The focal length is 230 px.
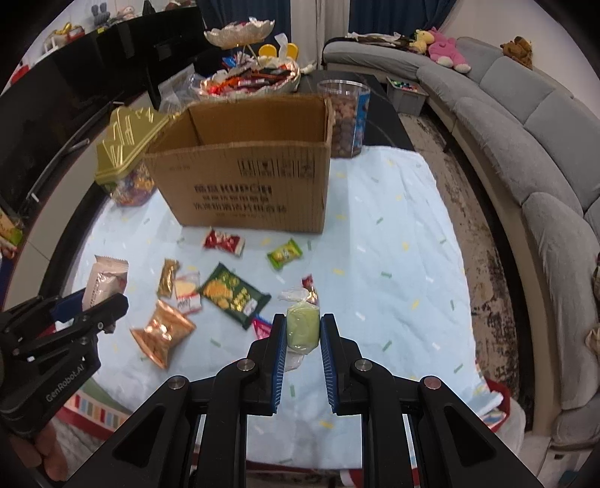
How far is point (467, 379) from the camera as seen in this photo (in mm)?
215

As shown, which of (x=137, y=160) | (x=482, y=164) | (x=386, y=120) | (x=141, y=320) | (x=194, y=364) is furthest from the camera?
(x=482, y=164)

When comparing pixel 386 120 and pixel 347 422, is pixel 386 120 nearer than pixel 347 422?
No

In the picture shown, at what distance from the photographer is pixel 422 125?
49.78 inches

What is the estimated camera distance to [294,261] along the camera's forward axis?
1.017 ft

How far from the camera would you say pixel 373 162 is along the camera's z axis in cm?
41.2

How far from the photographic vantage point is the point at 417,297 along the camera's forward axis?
277 mm

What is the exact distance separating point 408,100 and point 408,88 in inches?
5.07

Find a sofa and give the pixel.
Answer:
[525, 150]

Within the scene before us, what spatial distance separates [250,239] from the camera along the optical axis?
12.97 inches

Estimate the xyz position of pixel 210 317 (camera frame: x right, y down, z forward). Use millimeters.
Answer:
(-119, 76, 272)

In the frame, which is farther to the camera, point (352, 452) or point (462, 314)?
point (462, 314)

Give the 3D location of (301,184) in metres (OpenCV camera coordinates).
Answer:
(-0.002, -0.081, 0.244)

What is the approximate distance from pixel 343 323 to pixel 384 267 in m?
0.096

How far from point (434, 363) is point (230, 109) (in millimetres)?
461

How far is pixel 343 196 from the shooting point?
0.367 meters

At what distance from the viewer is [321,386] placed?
23.0 centimetres

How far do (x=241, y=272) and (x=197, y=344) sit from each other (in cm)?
11.4
